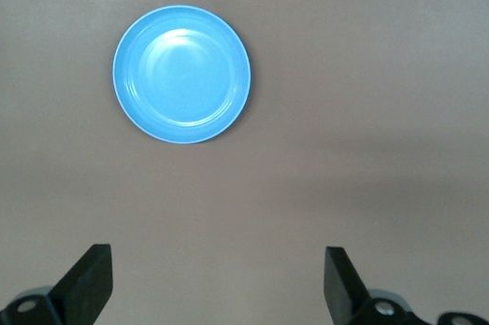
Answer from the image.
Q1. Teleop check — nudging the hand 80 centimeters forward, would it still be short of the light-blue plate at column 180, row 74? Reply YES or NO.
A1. NO

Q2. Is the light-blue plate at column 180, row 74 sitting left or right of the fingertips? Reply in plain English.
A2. With respect to the fingers, the light-blue plate at column 180, row 74 is located on the left.

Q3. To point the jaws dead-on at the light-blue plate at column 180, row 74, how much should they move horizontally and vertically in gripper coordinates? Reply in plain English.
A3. The in-plane displacement from the gripper axis to the light-blue plate at column 180, row 74 amounts to 8.1 centimeters to the left and 8.7 centimeters up.

